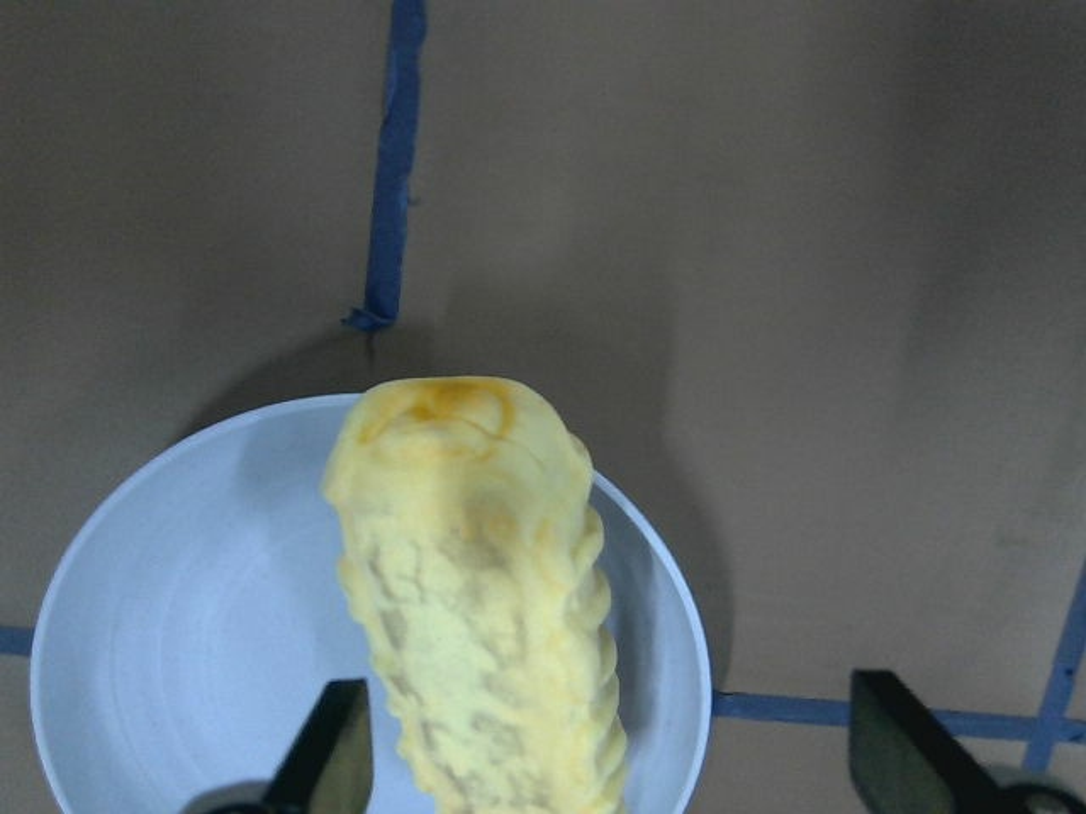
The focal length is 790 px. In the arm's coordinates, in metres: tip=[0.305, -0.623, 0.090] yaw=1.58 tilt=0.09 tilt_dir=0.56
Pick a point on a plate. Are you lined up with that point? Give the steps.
Plate: pixel (194, 635)
Spot straight below the gripper: (589, 622)
Gap right in the image ~ -0.119 m
Gap up in the image ~ -0.028 m
Image right, in the arm's axes = (cos(yaw), sin(yaw)) = (cos(1.58), sin(1.58)) = (-0.009, 1.000)
Image up, in the arm's axes = (-sin(yaw), cos(yaw)) = (-1.000, -0.009)
Move = gap right * image right + gap up * image up = -0.119 * (-0.009, 1.000) + (-0.028) * (-1.000, -0.009) = (0.029, -0.119) m
New position = tip + move = (0.305, -0.623) + (0.029, -0.119) = (0.334, -0.742) m
Distance to move = sqrt(0.029**2 + (-0.119)**2) = 0.122 m
Lined up (within 0.02 m)? 0.122 >= 0.02, so no
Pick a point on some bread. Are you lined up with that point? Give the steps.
Bread: pixel (459, 482)
Spot straight below the gripper: (589, 622)
Gap right in the image ~ -0.029 m
Gap up in the image ~ 0.038 m
Image right, in the arm's axes = (cos(yaw), sin(yaw)) = (cos(1.58), sin(1.58)) = (-0.009, 1.000)
Image up, in the arm's axes = (-sin(yaw), cos(yaw)) = (-1.000, -0.009)
Move = gap right * image right + gap up * image up = -0.029 * (-0.009, 1.000) + 0.038 * (-1.000, -0.009) = (-0.038, -0.029) m
New position = tip + move = (0.305, -0.623) + (-0.038, -0.029) = (0.267, -0.652) m
Distance to move = sqrt((-0.038)**2 + (-0.029)**2) = 0.048 m
Lined up (within 0.02 m)? 0.048 >= 0.02, so no
